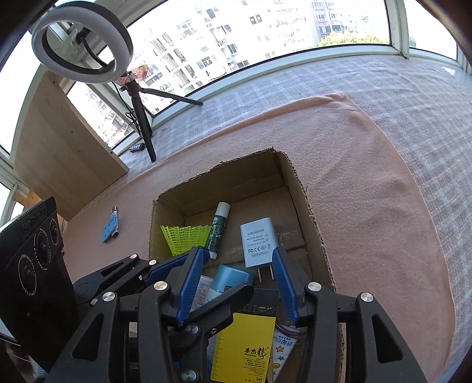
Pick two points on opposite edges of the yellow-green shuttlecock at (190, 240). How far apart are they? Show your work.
Physical size ≈ 4.6 cm
Edge pixels: (166, 240), (206, 240)
Size in pixels = 206 − 166 = 40 px
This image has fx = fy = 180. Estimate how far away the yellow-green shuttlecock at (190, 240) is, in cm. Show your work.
Depth = focal length × physical size ÷ size in pixels = 180 × 4.6 ÷ 40 = 20.7 cm
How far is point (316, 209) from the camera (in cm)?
19.8
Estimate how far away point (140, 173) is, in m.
0.397
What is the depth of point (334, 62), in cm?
31.5
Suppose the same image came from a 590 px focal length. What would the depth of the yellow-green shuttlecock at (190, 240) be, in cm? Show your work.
Depth = focal length × physical size ÷ size in pixels = 590 × 4.6 ÷ 40 = 67.8 cm
